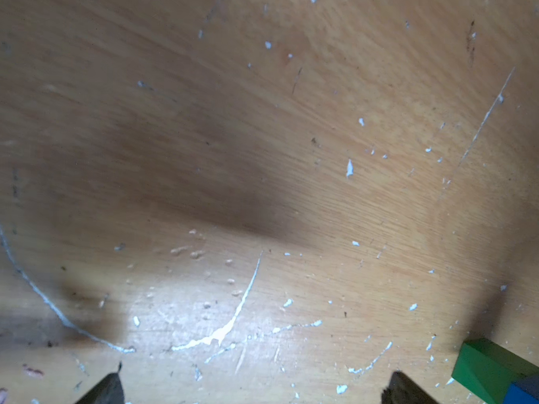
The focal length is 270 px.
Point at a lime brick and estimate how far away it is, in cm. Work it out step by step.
Pixel: (487, 367)
Edge pixels: (479, 398), (506, 350)
Apparent span = sqrt((506 - 479)^2 + (398 - 350)^2) = 55 px
Actual span: about 4.2 cm
Distance from the camera = focal length * actual span / apparent span = 270 * 4.2 / 55 = 20.6 cm
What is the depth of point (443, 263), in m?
0.181
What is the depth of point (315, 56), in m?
0.113
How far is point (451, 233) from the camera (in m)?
0.176
